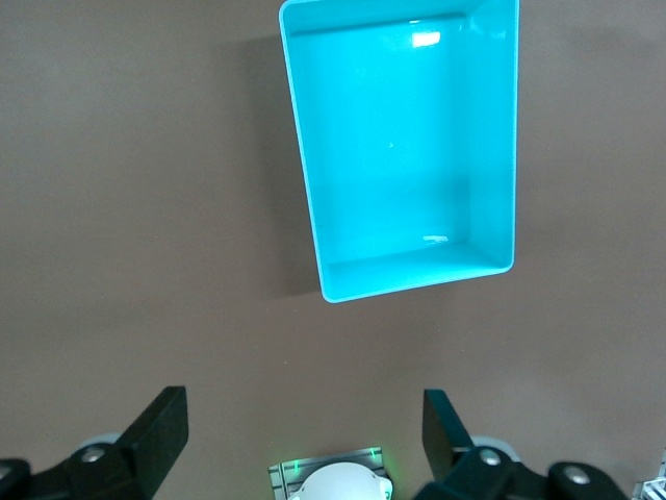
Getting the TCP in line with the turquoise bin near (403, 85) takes 0.10 m right and 0.23 m up.
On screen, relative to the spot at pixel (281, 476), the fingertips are higher.
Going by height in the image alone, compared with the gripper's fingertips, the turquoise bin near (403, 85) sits higher.
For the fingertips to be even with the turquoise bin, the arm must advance 0.37 m.
